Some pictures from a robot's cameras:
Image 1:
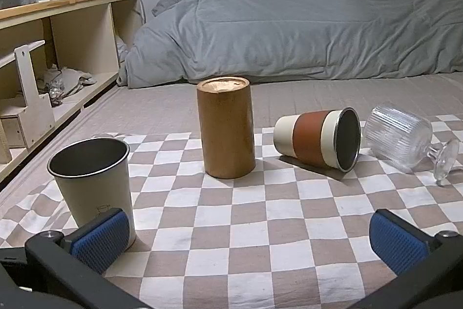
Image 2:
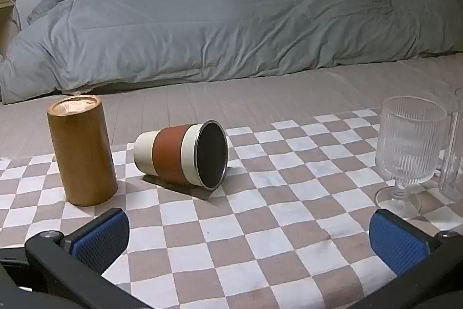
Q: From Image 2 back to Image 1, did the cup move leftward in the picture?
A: no
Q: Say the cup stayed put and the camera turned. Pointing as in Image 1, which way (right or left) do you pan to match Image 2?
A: right
